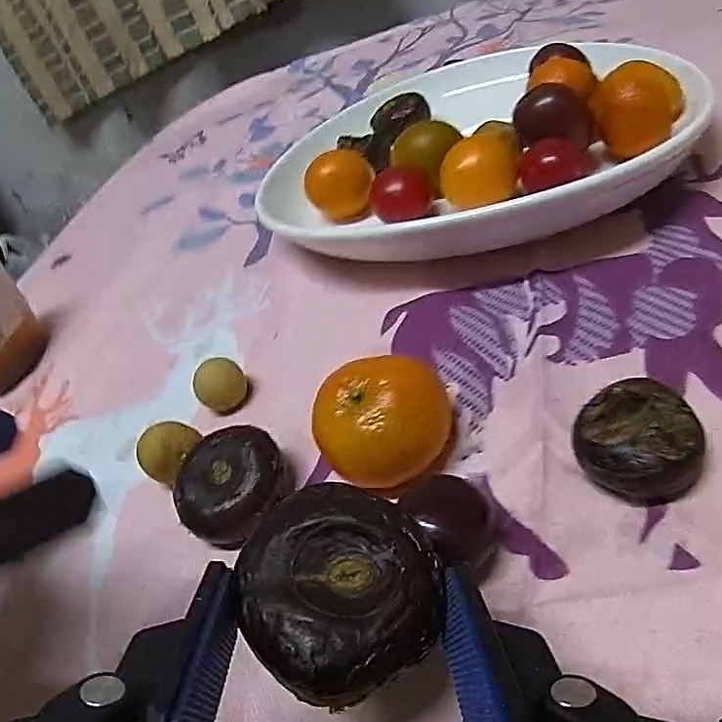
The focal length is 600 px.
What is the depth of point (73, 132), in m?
1.260
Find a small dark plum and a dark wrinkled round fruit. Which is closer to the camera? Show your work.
Small dark plum: at (455, 514), depth ~ 14.5 cm
Dark wrinkled round fruit: at (342, 602), depth ~ 10.7 cm
Compare the depths: 10.7 < 14.5
Closer: dark wrinkled round fruit
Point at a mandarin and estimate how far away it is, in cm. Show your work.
Location: (381, 421)
Edges: (324, 457), (444, 383)
Size in the image = sqrt((444 - 324)**2 + (457 - 383)**2) = 141 px
Actual size ~ 4.2 cm
Depth = focal length * actual size / size in the image = 600 * 4.2 / 141 = 17.9 cm
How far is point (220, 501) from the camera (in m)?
0.191
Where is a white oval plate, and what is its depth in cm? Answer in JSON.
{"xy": [533, 231], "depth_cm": 21.0}
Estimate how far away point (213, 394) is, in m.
0.245
